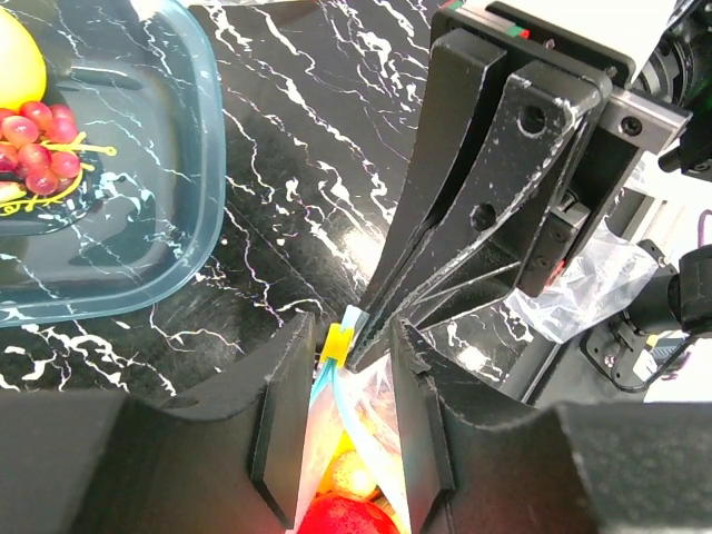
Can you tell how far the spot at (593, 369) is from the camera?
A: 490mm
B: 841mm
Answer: A
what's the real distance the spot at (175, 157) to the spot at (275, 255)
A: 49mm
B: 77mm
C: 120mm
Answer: C
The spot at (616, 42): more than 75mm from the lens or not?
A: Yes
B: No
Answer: A
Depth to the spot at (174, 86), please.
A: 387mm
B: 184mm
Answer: A
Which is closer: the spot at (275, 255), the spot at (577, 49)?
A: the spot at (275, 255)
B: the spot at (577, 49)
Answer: B
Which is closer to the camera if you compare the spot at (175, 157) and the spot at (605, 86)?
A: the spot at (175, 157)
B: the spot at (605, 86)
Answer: B
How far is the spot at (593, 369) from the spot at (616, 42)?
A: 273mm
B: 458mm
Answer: B
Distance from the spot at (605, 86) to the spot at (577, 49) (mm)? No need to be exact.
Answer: 17mm
